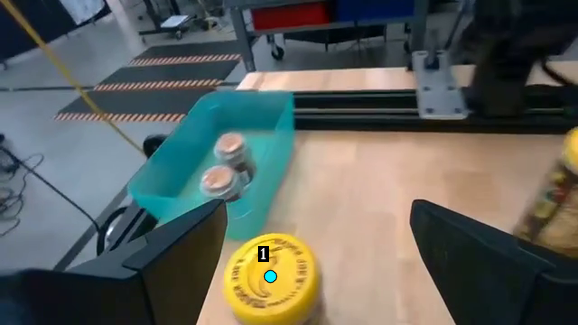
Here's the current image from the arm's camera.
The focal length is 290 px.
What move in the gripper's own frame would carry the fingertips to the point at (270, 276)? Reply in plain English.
Go 2.0 centimetres left, 4.3 centimetres down and 1.7 centimetres forward.

